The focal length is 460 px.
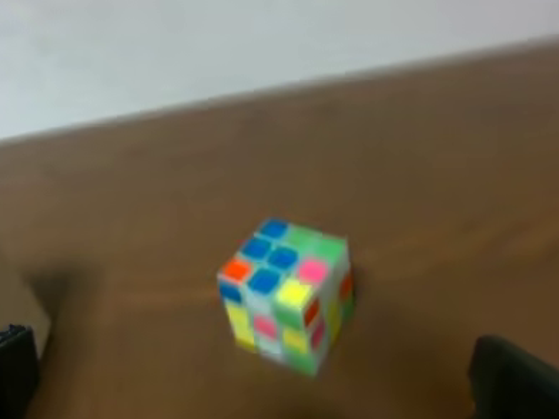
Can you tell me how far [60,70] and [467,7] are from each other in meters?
0.50

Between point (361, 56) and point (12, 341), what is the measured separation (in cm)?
56.3

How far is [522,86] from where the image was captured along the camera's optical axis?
1.663 feet

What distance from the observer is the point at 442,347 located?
268mm

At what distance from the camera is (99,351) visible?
0.30m

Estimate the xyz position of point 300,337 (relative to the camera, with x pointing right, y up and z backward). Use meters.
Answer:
(0.010, -0.067, -0.247)

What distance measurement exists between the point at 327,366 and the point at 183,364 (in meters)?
0.09

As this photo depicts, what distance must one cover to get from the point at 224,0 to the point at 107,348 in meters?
0.41

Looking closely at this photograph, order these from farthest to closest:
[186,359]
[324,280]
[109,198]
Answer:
[109,198], [186,359], [324,280]

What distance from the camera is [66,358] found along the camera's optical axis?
0.967ft

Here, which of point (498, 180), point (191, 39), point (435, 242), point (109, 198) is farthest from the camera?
point (191, 39)

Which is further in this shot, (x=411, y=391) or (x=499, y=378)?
(x=411, y=391)

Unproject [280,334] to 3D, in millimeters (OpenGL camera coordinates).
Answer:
(0, -68, -256)

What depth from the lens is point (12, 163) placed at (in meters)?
0.53

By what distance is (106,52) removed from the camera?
0.54 meters

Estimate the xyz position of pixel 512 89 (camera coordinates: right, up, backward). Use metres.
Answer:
(0.249, 0.130, -0.508)

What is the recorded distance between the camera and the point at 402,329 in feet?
0.92

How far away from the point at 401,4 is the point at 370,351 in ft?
1.44

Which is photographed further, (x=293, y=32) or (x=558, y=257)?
(x=293, y=32)

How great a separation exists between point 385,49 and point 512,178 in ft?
0.89

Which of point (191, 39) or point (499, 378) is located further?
point (191, 39)

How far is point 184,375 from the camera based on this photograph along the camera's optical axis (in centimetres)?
27.4

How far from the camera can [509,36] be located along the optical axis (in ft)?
1.93
